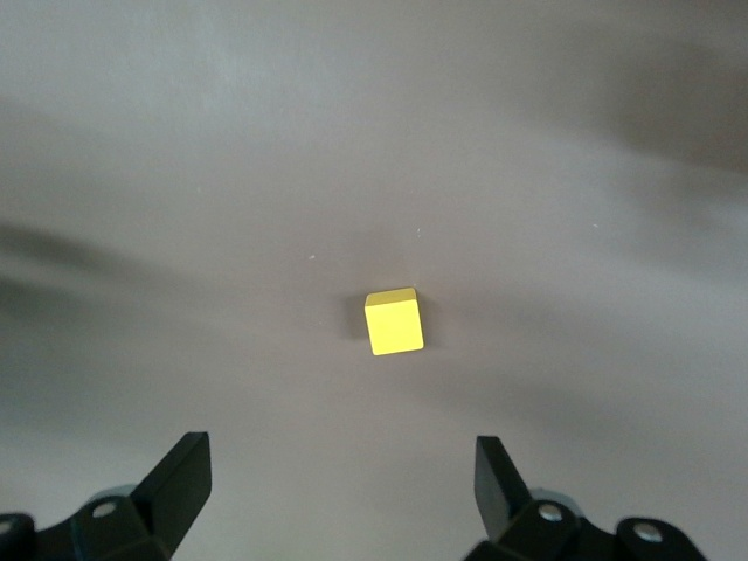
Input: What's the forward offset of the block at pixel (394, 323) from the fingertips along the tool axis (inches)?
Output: 10.4 inches
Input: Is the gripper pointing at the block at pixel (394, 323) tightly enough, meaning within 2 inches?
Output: yes
